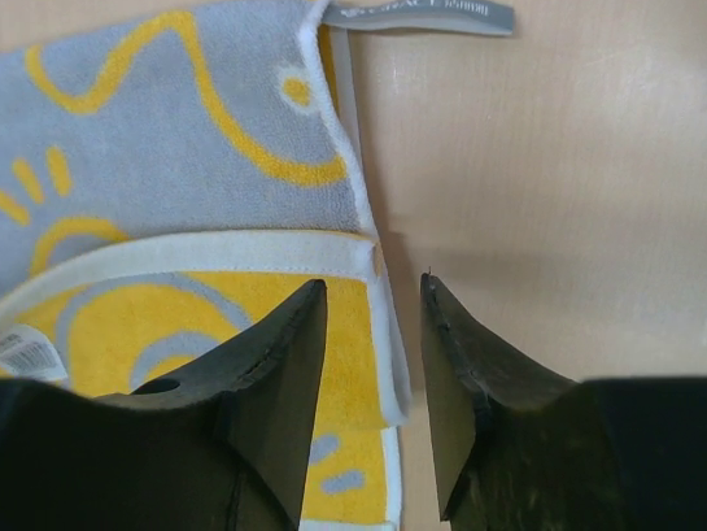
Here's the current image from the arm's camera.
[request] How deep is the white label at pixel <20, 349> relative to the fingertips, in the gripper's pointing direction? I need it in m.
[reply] 0.022 metres
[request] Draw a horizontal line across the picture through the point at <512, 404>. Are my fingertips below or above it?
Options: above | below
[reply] above
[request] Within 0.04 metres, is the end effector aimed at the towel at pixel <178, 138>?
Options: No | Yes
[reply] No
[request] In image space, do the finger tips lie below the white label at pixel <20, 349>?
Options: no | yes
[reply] no
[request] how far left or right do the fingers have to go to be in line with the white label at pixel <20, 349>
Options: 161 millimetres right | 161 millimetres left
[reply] 161 millimetres left
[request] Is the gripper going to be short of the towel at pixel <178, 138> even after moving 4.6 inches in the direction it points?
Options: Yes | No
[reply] No
